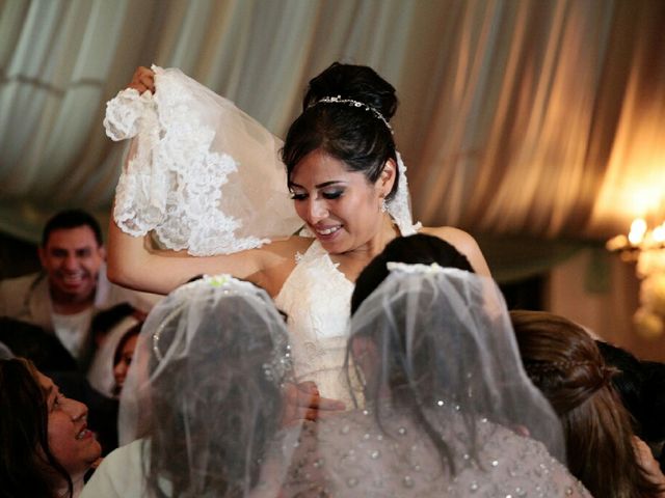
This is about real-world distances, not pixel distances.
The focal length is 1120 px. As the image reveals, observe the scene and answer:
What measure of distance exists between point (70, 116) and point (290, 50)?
3.52ft

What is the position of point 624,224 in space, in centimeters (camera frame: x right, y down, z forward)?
(182, -15, 695)

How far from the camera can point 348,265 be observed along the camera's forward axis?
270cm

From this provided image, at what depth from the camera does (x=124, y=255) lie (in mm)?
2492

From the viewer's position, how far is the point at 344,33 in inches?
207

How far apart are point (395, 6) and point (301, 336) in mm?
3091

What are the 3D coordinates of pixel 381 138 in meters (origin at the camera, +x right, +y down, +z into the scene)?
(0.12, -0.26, 2.61)

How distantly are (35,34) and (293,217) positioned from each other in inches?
99.5

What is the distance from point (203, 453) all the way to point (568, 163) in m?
4.97

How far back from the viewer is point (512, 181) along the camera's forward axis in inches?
249

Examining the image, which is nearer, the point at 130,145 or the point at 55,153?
the point at 130,145

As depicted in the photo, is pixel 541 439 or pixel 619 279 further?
pixel 619 279

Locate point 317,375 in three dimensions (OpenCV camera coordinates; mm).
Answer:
(-32, 269, 2385)

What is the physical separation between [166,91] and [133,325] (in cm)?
209

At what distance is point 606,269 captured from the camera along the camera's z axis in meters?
7.27

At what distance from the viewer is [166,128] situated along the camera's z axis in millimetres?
2582

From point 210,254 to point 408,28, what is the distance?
297cm

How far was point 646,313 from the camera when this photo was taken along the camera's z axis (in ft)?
22.1

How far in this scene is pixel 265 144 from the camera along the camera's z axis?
2896 millimetres

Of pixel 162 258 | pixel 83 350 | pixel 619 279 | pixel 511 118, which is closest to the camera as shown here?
pixel 162 258

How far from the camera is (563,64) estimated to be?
5879 mm

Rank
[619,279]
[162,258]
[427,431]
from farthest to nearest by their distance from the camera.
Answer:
[619,279]
[162,258]
[427,431]

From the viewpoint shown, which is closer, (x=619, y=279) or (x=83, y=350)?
(x=83, y=350)
